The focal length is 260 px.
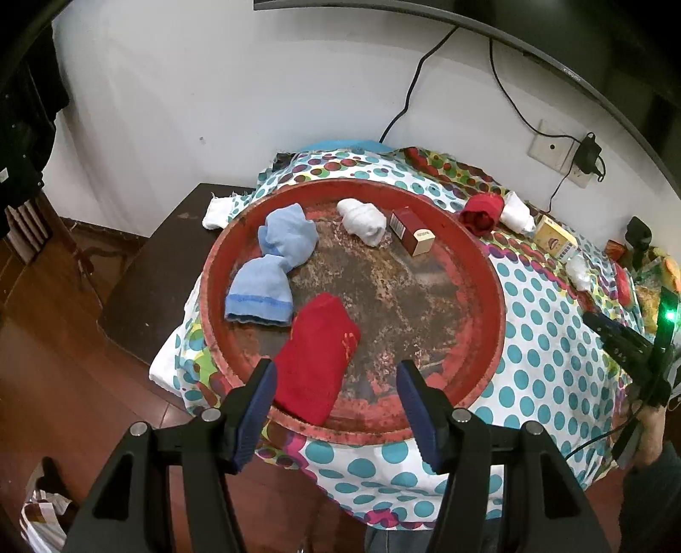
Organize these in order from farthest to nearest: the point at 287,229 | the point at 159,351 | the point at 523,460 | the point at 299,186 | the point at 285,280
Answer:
the point at 159,351, the point at 299,186, the point at 287,229, the point at 285,280, the point at 523,460

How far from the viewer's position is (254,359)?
0.232 metres

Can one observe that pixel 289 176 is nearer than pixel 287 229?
No

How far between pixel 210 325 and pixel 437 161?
47.8cm

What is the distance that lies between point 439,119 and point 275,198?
336mm

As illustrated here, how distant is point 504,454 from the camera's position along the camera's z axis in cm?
5.9

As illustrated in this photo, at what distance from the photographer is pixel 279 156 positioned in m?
0.466

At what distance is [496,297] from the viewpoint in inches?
9.92

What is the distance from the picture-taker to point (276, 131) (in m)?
0.477

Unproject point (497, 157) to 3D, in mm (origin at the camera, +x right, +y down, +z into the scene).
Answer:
(316, -264, 387)

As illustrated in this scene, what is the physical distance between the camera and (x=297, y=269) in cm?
29.5

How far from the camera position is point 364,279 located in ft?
0.961

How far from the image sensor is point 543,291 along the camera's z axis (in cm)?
30.9

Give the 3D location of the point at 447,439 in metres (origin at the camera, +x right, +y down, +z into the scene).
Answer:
(0.034, 0.045, 0.066)

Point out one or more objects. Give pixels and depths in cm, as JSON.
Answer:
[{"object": "red sock roll", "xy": [479, 211], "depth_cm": 33.1}, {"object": "round red tray", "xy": [490, 272], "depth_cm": 27.0}, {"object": "white sock roll", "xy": [362, 215], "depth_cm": 30.2}, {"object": "light blue sock", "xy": [273, 268], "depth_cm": 23.9}, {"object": "small red box", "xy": [411, 232], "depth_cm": 30.3}, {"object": "yellow box", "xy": [553, 240], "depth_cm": 33.9}]

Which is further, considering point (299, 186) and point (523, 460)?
point (299, 186)

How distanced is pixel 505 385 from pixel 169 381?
0.470 meters

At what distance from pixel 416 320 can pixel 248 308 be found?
0.561 ft
